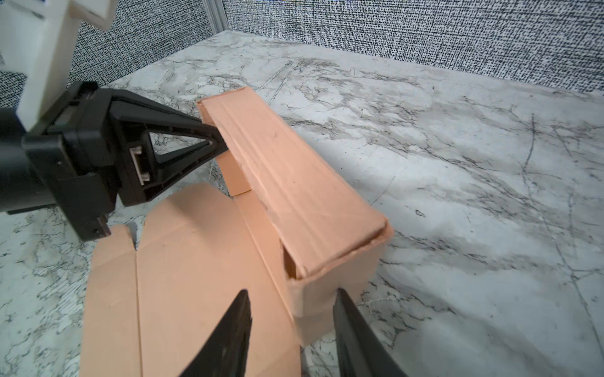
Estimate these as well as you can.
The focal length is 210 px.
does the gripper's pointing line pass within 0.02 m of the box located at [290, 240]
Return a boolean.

False

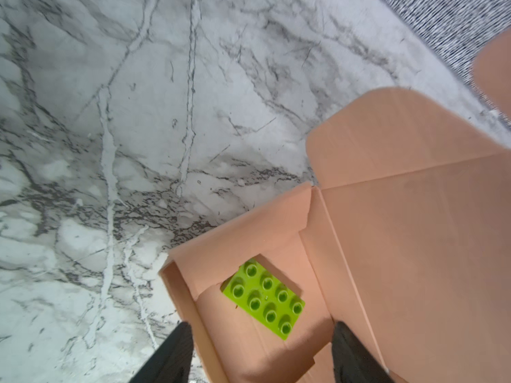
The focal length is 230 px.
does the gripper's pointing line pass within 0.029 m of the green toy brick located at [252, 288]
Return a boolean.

False

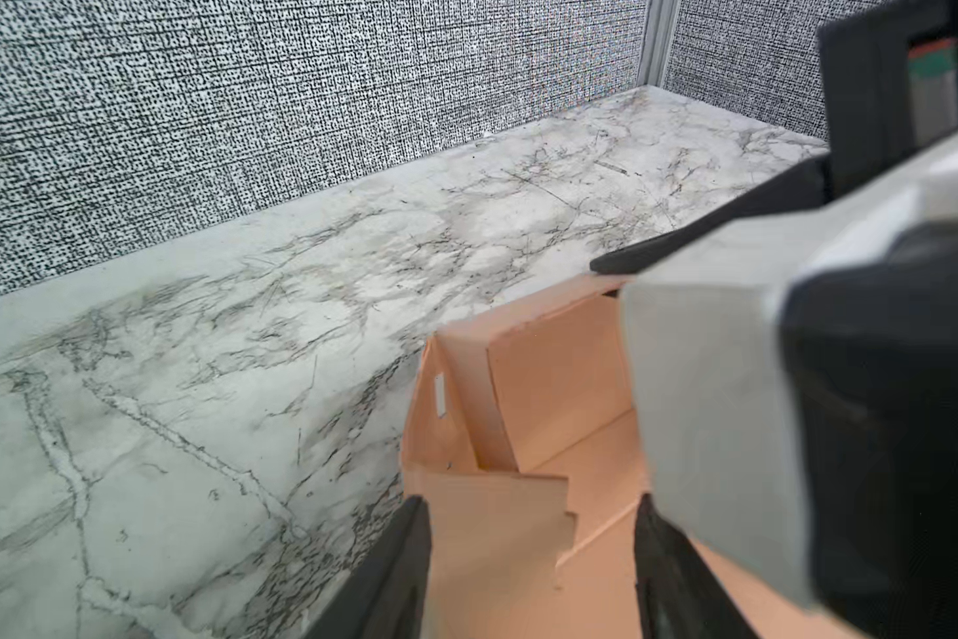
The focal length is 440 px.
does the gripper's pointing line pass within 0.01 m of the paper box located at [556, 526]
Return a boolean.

False

